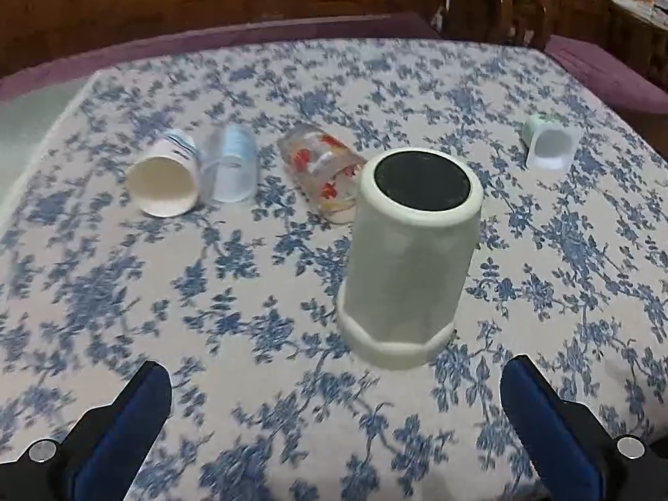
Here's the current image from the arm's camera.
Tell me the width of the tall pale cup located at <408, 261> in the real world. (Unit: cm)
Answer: Approximately 7.1 cm.
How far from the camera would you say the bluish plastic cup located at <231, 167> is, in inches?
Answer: 14.9 in, roughly.
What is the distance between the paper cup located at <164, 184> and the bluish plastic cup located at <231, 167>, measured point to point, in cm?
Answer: About 6.9 cm apart.
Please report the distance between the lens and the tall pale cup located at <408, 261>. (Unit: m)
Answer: Maybe 0.214 m.
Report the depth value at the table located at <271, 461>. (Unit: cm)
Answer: The table located at <271, 461> sits about 23.5 cm away.
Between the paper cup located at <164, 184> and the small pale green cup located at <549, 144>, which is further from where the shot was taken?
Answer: Looks like the small pale green cup.
